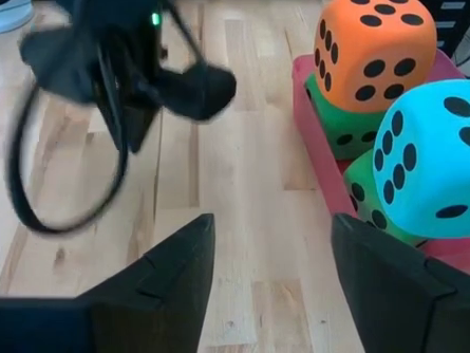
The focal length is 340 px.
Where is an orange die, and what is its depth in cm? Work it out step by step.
Pixel: (376, 31)
Endpoints: (315, 50), (435, 50)
Size in pixels = 435 - 315 = 120 px
Actual size ≈ 9.8 cm
Depth = focal length × actual size / size in pixels = 340 × 9.8 / 120 = 27.8 cm
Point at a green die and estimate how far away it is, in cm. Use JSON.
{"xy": [358, 174], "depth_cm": 28.5}
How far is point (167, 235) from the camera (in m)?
0.324
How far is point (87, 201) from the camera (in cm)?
34.4
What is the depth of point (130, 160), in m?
0.377
